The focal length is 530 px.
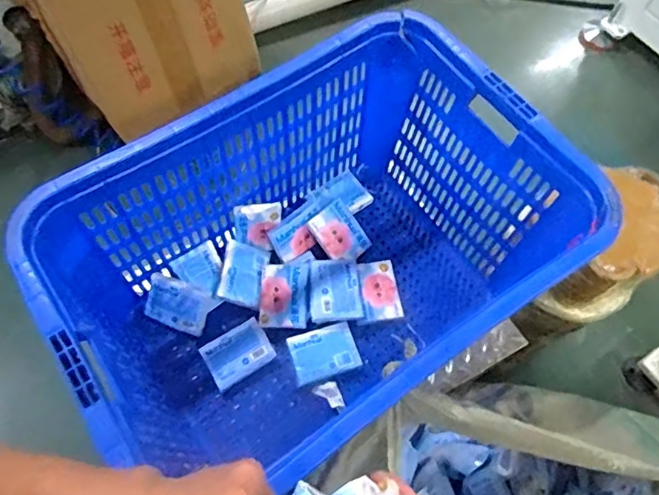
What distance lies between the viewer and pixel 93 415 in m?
0.588

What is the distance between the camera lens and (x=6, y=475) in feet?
1.192

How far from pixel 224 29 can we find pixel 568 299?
4.956 feet

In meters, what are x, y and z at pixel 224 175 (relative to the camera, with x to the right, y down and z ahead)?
(-0.188, -0.127, 0.934)

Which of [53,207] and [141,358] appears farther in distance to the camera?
[141,358]

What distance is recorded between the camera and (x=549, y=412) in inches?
34.07

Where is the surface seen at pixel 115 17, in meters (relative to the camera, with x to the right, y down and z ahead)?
(-0.644, -0.690, 1.564)

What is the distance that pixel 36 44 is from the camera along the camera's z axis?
1.849 meters

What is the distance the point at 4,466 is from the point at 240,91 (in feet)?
1.987

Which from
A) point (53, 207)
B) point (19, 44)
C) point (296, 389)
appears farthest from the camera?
point (19, 44)

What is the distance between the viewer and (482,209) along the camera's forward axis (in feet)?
3.323

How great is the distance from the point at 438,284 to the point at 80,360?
721mm

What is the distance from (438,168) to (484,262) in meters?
0.212

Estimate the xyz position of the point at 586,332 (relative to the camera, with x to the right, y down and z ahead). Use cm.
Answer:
(97.5, 32.3, 206.6)

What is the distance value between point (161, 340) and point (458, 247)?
25.08 inches

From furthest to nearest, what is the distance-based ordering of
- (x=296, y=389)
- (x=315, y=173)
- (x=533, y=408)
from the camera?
(x=315, y=173) → (x=296, y=389) → (x=533, y=408)

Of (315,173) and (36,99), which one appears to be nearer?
(315,173)

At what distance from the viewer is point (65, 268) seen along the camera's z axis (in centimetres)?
80.0

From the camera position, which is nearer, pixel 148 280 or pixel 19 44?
pixel 148 280

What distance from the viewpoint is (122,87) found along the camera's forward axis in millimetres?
1777

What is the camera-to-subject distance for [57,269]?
773 mm

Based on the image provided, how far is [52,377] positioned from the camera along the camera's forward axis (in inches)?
79.35

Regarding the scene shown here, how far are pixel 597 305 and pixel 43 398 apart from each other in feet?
6.292
